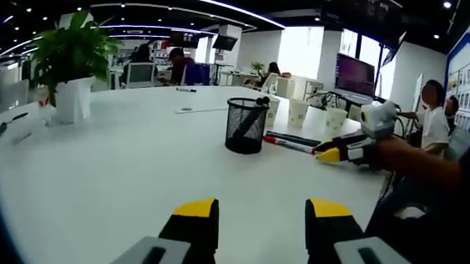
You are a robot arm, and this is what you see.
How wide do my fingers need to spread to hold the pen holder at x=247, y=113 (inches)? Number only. 2.9
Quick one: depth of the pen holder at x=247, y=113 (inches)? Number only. 12.9
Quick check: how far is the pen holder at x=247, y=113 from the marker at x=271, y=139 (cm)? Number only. 12.2
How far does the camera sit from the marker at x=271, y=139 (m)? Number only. 0.421
